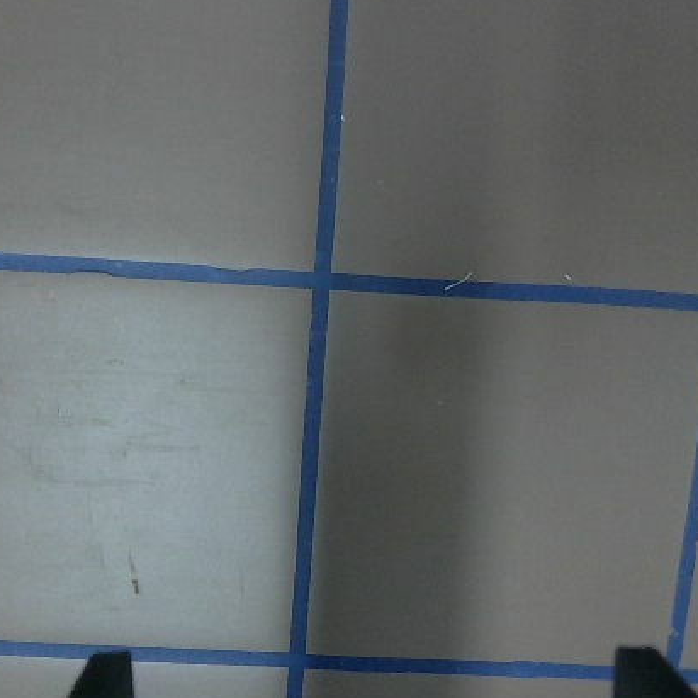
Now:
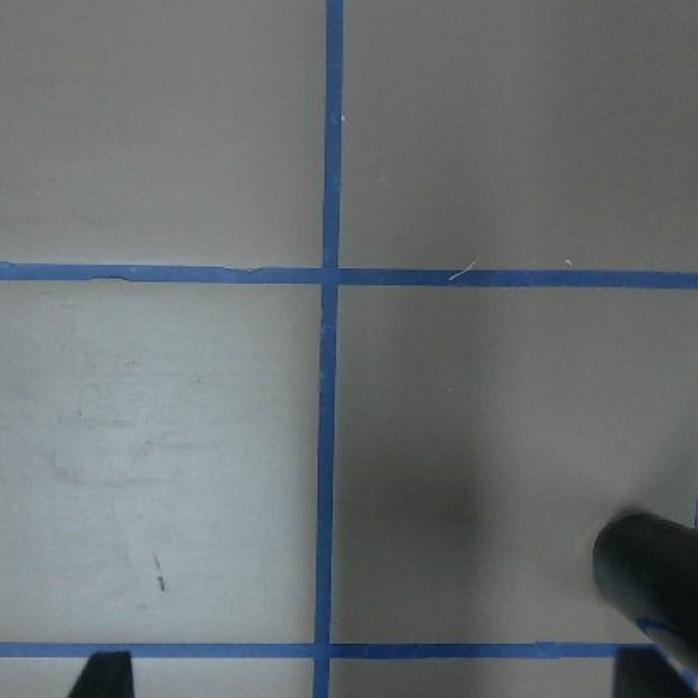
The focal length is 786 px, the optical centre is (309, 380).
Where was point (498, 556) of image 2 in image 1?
[481, 573]
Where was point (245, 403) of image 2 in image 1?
[229, 407]
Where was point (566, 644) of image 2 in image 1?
[545, 664]
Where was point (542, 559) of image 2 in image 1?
[525, 578]
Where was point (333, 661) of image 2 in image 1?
[308, 672]
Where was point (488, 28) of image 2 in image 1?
[498, 31]
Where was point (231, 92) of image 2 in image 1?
[228, 85]
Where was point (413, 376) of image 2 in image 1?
[403, 387]
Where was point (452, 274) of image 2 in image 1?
[448, 284]
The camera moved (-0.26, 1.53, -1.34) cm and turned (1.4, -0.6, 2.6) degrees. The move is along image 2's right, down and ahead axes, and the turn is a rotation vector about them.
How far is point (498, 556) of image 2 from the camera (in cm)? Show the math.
Match in image 1: (481, 573)
Lens distortion: small
With the camera's turn undone = (481, 573) rotated by (-1.4, 0.6, -2.6) degrees = (500, 586)
Shift in y = 586 − 556 = 30 px
Pixels from centre = 586 − 380 = 206 px
Depth = (focal length × move down − pixels from centre × move ahead) / shift = (786 × 1.53 − 206 × (-1.34)) / 30 = (1202.58 − (-276.04)) / 30 = 1478.62 / 30 = 49.3 cm
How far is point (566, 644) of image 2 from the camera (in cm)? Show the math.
Match in image 1: (545, 664)
Lens distortion: small
With the camera's turn undone = (545, 664) rotated by (-1.4, 0.6, -2.6) degrees = (569, 676)
Shift in y = 676 − 644 = 32 px
Pixels from centre = 676 − 380 = 296 px
Depth = (focal length × move down − pixels from centre × move ahead) / shift = (786 × 1.53 − 296 × (-1.34)) / 32 = (1202.58 − (-396.64)) / 32 = 1599.22 / 32 = 50.0 cm
